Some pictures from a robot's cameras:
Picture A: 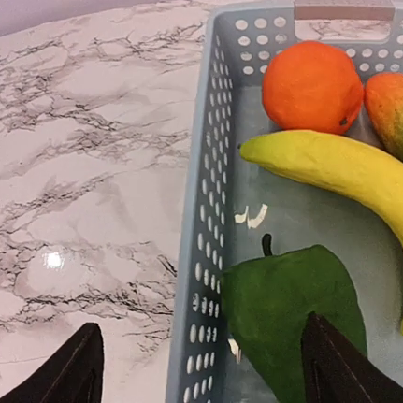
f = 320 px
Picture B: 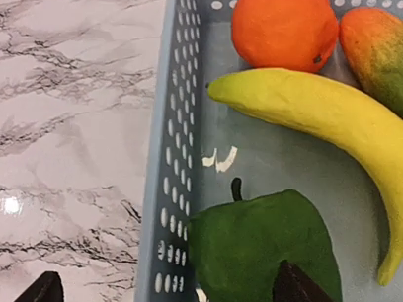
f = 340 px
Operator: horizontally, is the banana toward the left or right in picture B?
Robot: right
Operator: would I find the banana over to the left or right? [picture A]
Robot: right
